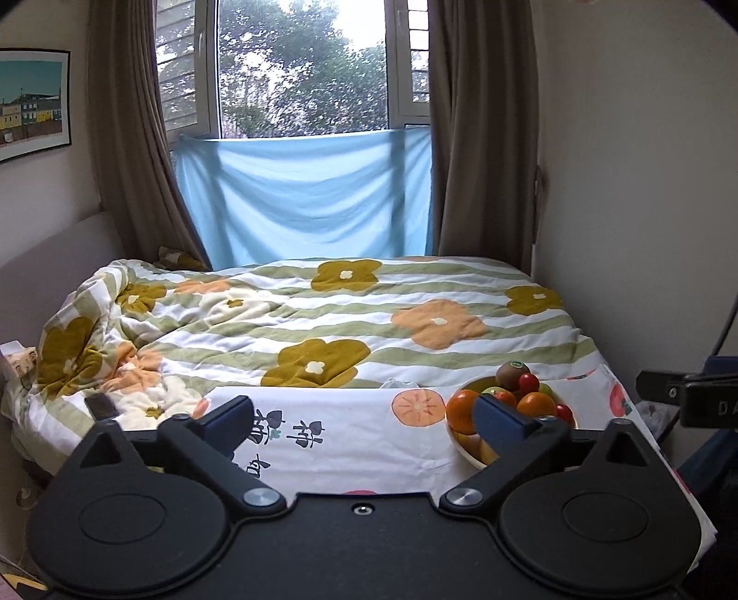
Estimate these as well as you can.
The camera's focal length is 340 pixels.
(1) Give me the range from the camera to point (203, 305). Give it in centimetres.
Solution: 116.9 centimetres.
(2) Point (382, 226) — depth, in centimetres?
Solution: About 173.8 centimetres.
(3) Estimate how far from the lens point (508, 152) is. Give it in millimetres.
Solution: Estimated at 1362 millimetres.
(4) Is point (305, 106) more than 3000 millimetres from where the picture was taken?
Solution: No.
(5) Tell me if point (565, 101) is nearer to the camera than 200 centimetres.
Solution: Yes.
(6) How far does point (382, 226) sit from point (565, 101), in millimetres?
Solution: Looks like 1109 millimetres.
